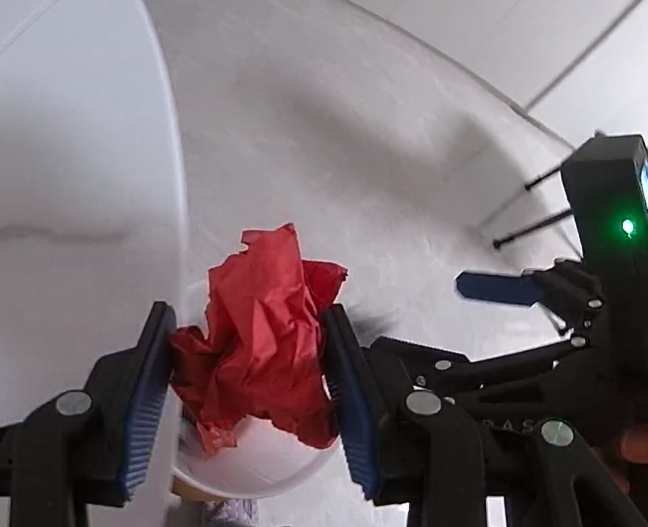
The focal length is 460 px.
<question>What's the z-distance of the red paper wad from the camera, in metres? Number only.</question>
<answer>0.10</answer>
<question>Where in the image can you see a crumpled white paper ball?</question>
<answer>Not in frame.</answer>
